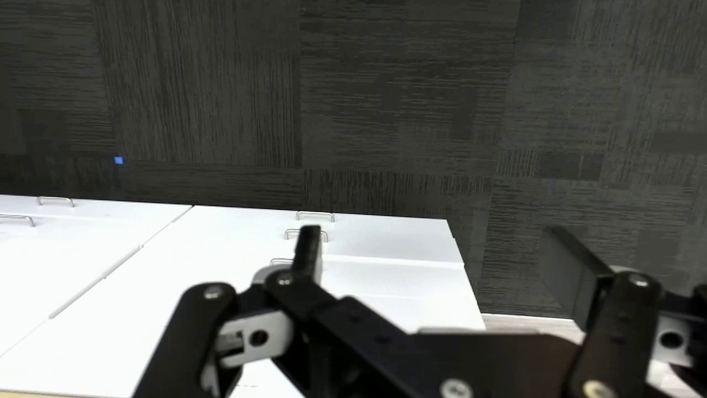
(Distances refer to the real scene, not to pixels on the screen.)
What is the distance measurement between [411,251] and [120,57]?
1079mm

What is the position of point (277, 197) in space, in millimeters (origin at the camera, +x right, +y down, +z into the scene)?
(-269, -10, 1386)

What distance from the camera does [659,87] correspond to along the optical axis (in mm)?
1195

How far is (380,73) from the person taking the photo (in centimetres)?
122.9

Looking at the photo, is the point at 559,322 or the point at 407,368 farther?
the point at 559,322

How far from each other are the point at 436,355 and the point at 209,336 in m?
0.050

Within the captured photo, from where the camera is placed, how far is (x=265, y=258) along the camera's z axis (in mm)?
964

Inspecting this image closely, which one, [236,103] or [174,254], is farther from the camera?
[236,103]

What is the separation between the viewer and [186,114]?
4.318 feet

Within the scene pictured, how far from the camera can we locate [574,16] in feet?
3.756

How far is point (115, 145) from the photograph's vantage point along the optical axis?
1.374 m

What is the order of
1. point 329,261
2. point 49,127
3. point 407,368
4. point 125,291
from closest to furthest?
point 407,368 < point 125,291 < point 329,261 < point 49,127

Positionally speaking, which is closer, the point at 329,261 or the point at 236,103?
the point at 329,261

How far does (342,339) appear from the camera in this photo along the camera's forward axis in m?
0.085

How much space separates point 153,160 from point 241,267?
692mm

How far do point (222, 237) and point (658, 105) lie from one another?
4.329ft

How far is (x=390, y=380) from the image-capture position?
73 mm

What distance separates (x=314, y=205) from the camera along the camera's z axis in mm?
1386

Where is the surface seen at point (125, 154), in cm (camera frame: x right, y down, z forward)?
(-78.7, -15.6, 138.2)

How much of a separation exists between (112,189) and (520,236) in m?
1.424

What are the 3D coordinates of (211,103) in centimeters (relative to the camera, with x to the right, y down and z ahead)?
(-46.1, -30.9, 129.6)

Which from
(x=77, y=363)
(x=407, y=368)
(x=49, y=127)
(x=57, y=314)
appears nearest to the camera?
(x=407, y=368)

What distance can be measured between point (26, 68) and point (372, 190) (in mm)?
1183
